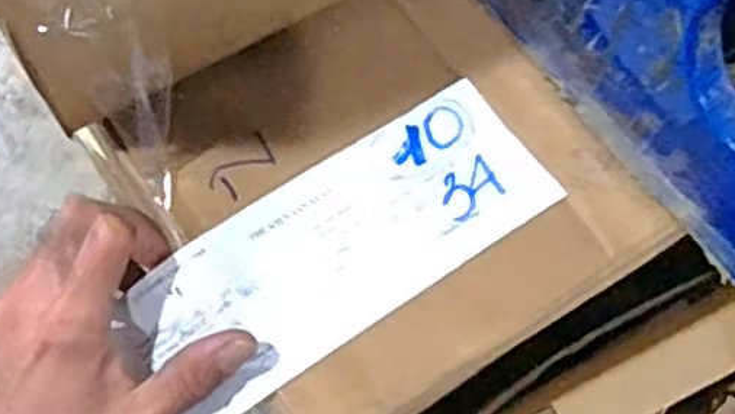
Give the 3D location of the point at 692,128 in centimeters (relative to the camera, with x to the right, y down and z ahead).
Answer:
(12.5, -3.0, 34.0)

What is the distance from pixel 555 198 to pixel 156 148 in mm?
176

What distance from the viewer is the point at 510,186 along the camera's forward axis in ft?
1.233

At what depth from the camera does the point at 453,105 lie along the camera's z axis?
0.390m

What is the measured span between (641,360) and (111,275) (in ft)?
2.171

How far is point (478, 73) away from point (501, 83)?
1.2cm

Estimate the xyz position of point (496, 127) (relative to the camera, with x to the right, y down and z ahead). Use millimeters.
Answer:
(58, -36, 389)

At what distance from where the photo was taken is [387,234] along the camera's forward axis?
36.1cm

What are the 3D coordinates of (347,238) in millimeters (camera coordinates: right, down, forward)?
(-9, 14, 359)

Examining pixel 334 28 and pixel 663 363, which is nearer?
pixel 334 28

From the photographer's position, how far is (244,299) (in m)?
0.340

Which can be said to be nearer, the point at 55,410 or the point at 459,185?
the point at 55,410

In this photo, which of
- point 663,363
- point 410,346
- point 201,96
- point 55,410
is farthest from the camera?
point 663,363

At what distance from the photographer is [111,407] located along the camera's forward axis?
1.013ft

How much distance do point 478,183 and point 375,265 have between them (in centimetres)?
6.1

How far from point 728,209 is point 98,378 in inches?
10.19

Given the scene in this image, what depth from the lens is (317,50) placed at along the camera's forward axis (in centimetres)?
39.2

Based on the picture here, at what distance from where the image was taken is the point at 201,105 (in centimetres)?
37.1

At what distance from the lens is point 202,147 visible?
14.36 inches

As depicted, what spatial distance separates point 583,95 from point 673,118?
47 mm

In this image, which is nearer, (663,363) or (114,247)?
(114,247)

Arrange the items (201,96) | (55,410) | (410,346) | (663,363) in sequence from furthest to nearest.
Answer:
(663,363) → (201,96) → (410,346) → (55,410)

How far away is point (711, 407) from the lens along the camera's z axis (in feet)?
2.942
